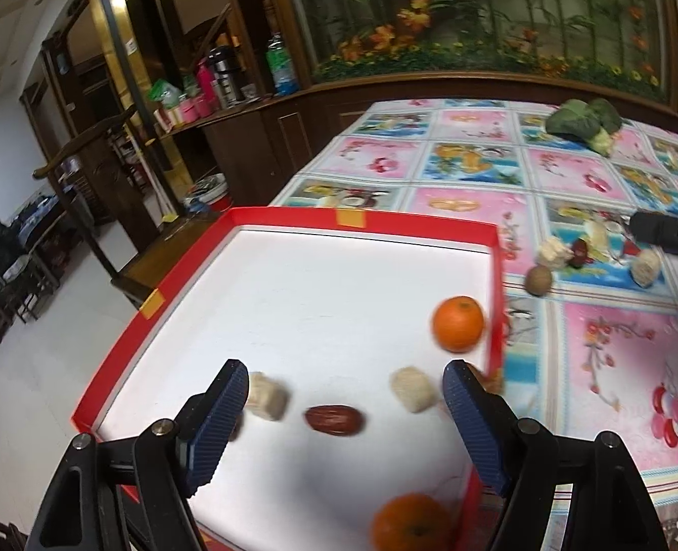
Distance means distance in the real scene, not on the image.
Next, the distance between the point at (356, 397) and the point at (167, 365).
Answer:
About 5.8 in.
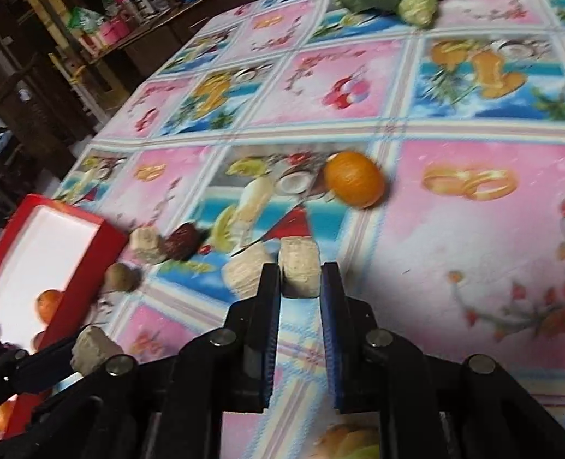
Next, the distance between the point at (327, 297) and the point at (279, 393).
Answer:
About 2.8 in.
